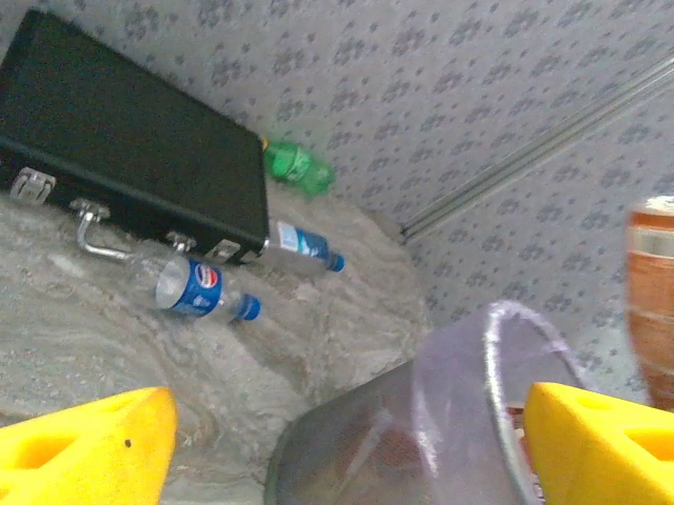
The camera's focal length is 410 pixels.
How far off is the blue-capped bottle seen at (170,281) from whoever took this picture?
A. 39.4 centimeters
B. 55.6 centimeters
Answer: A. 39.4 centimeters
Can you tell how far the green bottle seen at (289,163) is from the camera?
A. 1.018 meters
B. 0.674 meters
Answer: B. 0.674 meters
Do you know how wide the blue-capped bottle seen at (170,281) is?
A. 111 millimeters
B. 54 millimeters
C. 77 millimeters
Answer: B. 54 millimeters
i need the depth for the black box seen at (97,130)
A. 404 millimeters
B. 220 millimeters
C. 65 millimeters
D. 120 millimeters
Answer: A. 404 millimeters
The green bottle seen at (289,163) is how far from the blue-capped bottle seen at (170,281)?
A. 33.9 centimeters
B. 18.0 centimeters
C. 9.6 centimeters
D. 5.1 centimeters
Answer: A. 33.9 centimeters
